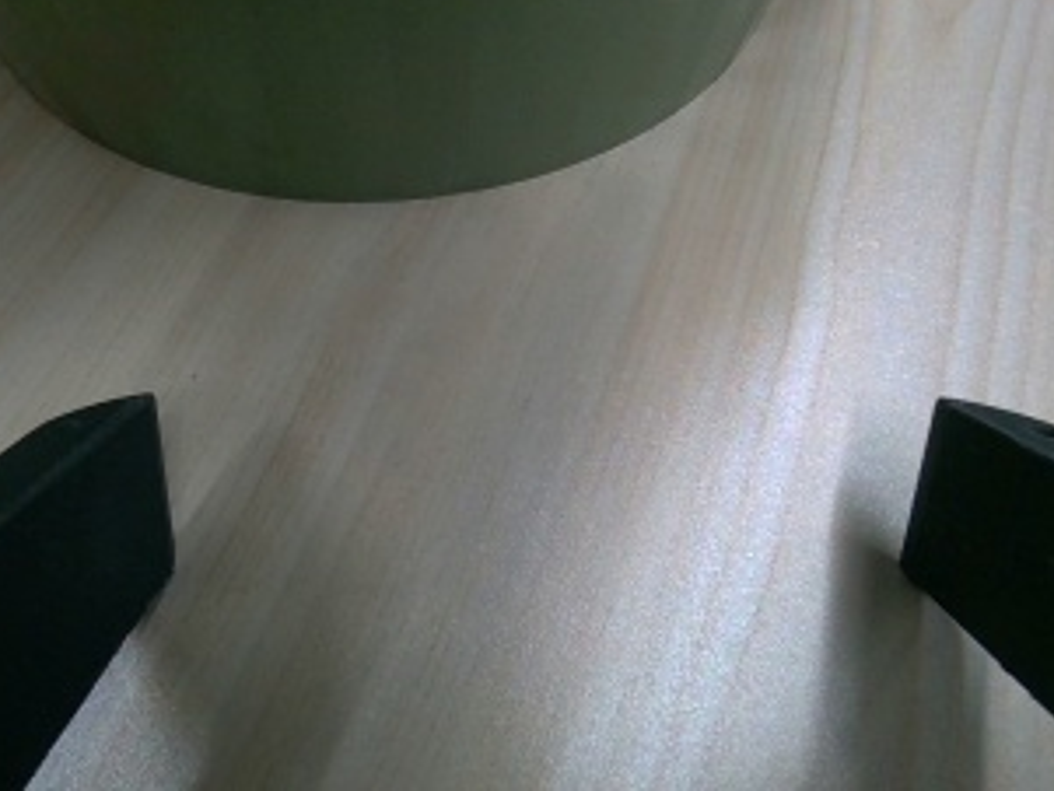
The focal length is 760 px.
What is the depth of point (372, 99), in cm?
10.4
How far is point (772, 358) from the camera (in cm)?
11.0
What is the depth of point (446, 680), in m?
0.09
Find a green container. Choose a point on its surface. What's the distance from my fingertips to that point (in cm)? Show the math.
Where the fingertips would meet: at (534, 421), depth ≈ 11.4 cm
Green container: at (306, 75), depth ≈ 10.0 cm
Forward = object depth - fingertip depth = 10.0 - 11.4 = -1.4 cm
Right of the fingertips ≈ -3.1 cm
Down from the fingertips ≈ -4.7 cm
Total distance = √(forward² + right² + down²) = √((-1.4)² + (-3.1)² + (-4.7)²) = 5.8 cm
